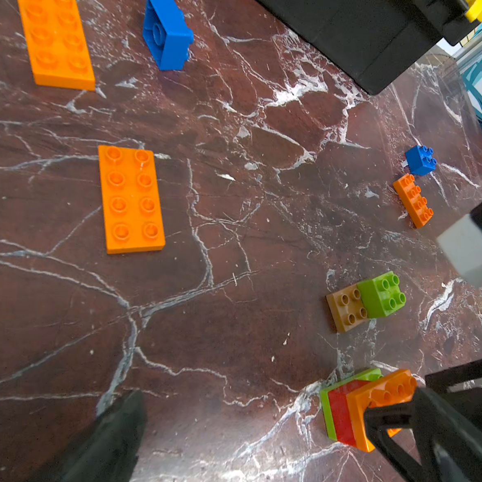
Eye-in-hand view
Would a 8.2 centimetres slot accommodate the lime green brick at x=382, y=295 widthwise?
yep
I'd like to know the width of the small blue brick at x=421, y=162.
about 4.0 centimetres
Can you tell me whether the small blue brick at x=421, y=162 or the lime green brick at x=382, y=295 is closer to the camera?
the lime green brick
